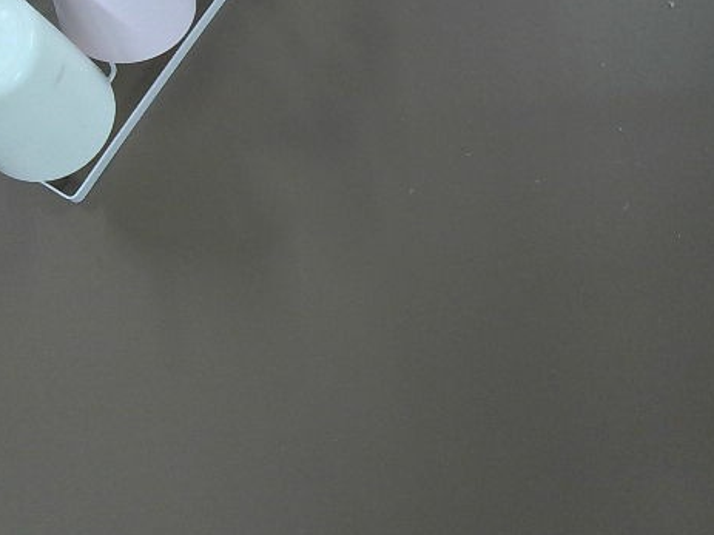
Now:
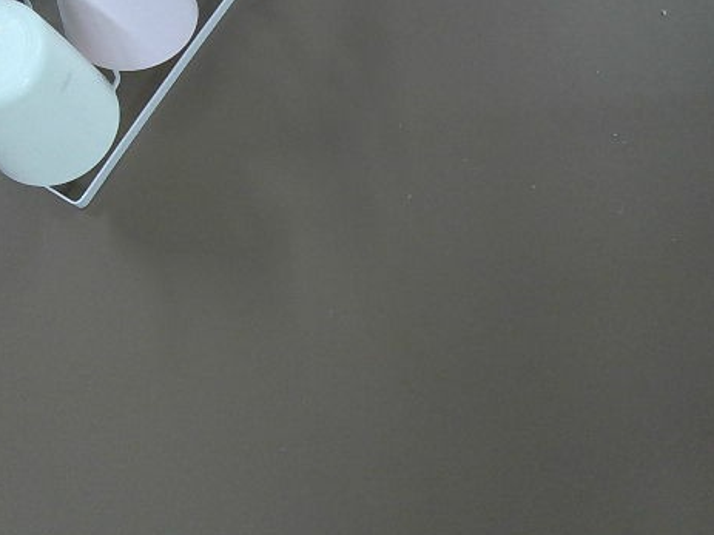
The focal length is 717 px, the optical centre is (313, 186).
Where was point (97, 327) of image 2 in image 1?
[93, 324]
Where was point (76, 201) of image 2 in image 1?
[71, 196]
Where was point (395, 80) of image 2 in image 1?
[397, 73]
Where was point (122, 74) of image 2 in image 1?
[118, 67]
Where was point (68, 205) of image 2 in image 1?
[63, 201]
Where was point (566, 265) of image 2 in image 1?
[570, 262]
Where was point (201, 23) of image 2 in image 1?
[199, 13]
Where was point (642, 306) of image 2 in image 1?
[647, 303]
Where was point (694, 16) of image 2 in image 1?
[701, 8]
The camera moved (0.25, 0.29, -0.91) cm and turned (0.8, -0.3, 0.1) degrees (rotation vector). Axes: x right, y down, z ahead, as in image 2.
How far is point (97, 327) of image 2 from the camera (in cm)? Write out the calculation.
Same point in image 1: (93, 324)
Lens distortion: small
Without the rotation = (93, 324) rotated by (-0.8, 0.3, -0.1) degrees = (97, 335)
Disparity in y = 335 - 327 = 8 px, too small to triangulate
Depth by eye ≈ 45.4 cm
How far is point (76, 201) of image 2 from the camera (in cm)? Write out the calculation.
Same point in image 1: (71, 196)
Lens distortion: small
Without the rotation = (71, 196) rotated by (-0.8, 0.3, -0.1) degrees = (75, 206)
Disparity in y = 206 - 201 = 5 px, too small to triangulate
Depth by eye ≈ 47.0 cm
